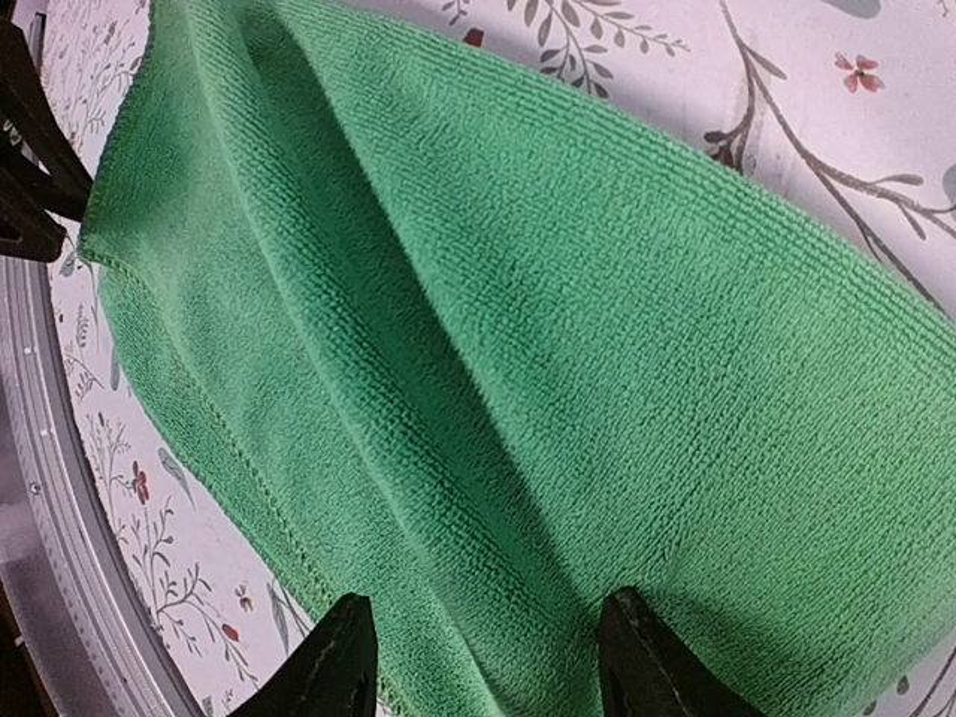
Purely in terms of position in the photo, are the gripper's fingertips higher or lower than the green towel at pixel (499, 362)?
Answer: lower
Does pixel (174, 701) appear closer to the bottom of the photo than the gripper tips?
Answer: yes
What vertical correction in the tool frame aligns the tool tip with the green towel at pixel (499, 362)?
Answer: 4.5 cm up
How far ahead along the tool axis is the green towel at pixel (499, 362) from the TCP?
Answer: 2.5 cm
